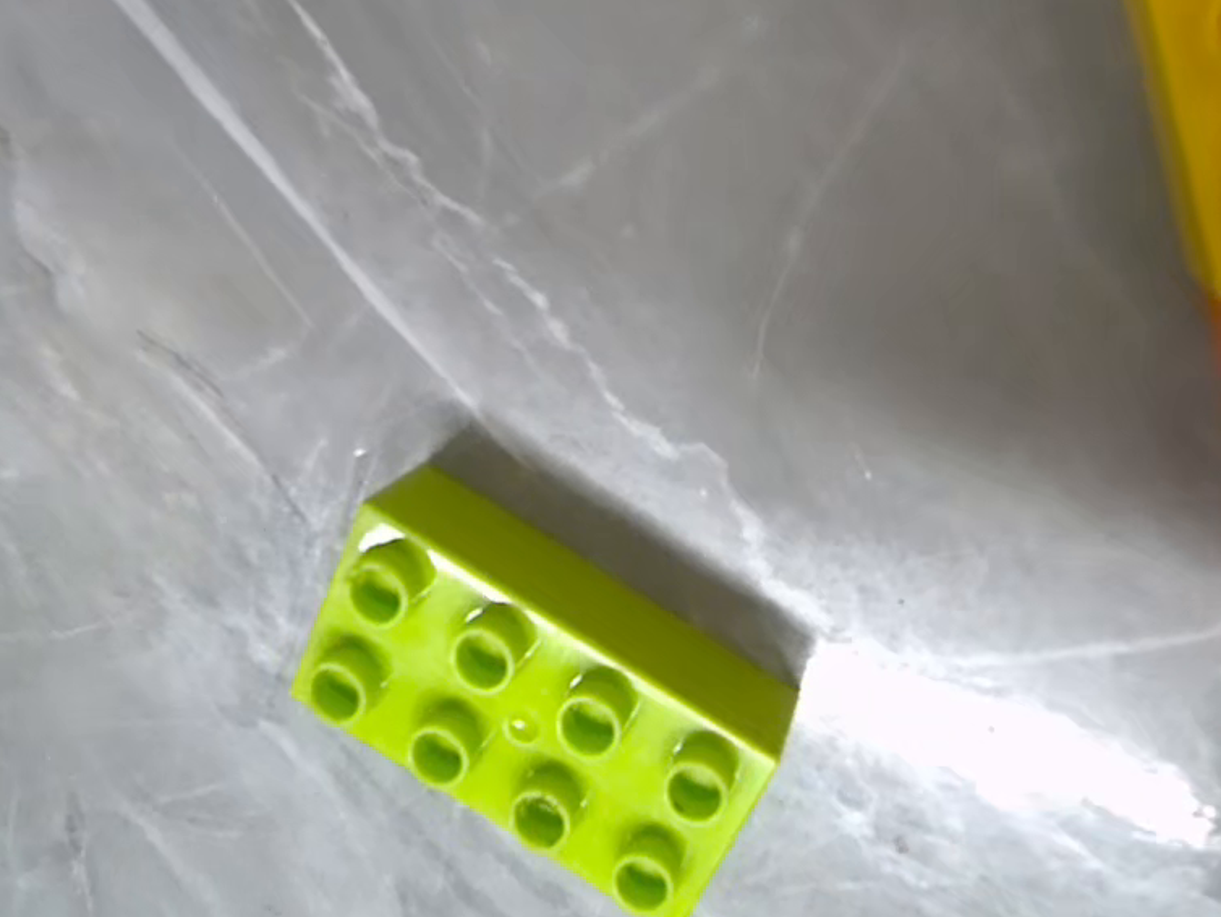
Q: Does a 7 cm opening suffice to grasp the lime brick at 488,665 across its width? (Y/N)
A: Y
Q: How much does the lime brick at 488,665 measure along its longest side? Round it.
A: It comes to about 6 cm.
